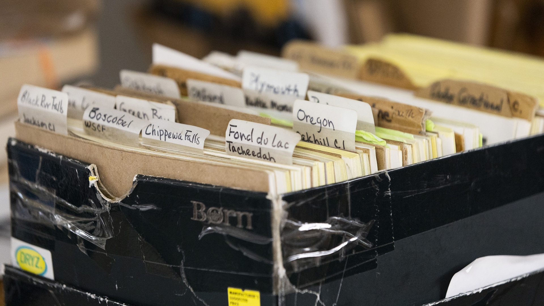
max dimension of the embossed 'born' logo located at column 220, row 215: 36 mm.
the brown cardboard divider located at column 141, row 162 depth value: 491 mm.
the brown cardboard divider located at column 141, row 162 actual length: 168 mm.
